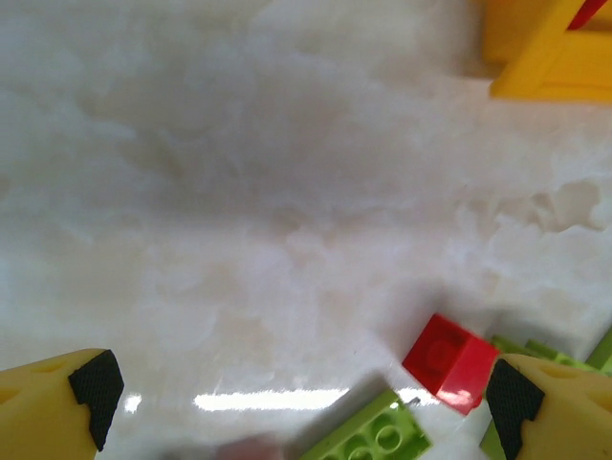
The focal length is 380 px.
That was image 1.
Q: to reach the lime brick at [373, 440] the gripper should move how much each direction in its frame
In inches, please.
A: Right by 1.3 in, then down by 3.6 in, then forward by 1.8 in.
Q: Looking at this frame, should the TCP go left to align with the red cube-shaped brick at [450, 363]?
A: No.
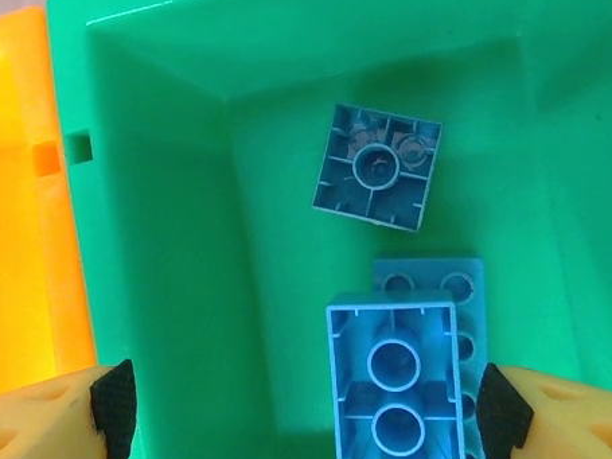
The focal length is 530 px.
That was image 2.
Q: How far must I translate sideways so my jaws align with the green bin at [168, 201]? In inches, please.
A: Left by 1.3 in.
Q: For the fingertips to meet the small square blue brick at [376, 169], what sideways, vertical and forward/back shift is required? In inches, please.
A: Right by 0.8 in, then up by 0.5 in, then forward by 2.8 in.
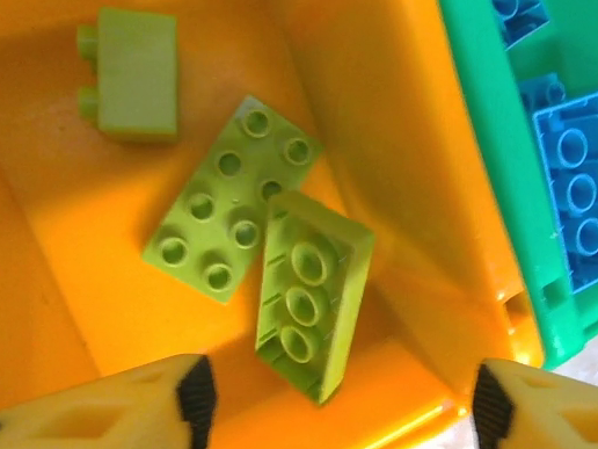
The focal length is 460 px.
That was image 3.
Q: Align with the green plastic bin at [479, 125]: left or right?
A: Right.
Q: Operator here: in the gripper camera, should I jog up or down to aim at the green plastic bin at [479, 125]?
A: Up.
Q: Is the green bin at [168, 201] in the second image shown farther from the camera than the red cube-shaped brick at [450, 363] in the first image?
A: No.
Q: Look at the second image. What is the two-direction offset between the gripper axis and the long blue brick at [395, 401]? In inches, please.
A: Right by 0.9 in, then down by 1.2 in.
